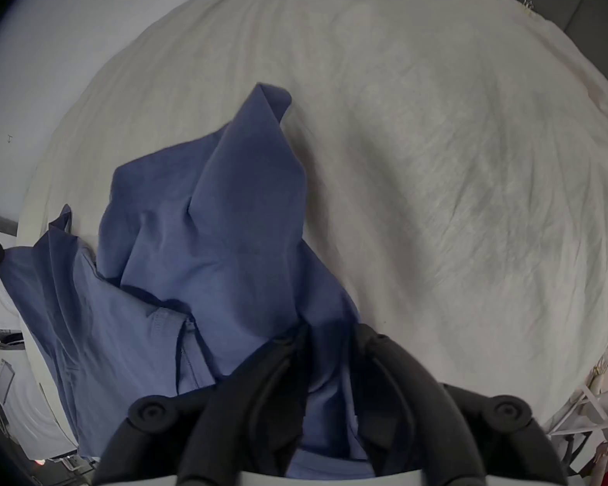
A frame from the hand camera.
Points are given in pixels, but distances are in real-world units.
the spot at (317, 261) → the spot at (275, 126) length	7.7 cm
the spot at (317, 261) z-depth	11.2 cm
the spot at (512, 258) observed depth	8.9 cm
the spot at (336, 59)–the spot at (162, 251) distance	18.9 cm
